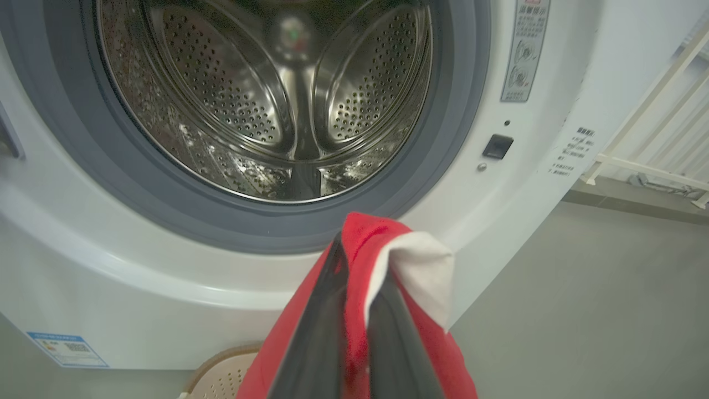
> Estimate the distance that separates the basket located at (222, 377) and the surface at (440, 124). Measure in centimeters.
~41 cm.
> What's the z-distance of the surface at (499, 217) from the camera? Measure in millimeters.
~274 mm.
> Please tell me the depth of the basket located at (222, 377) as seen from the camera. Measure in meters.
~0.36 m.
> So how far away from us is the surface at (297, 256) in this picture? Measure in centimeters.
~30 cm.
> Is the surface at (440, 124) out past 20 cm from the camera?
Yes.
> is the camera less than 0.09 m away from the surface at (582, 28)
No.
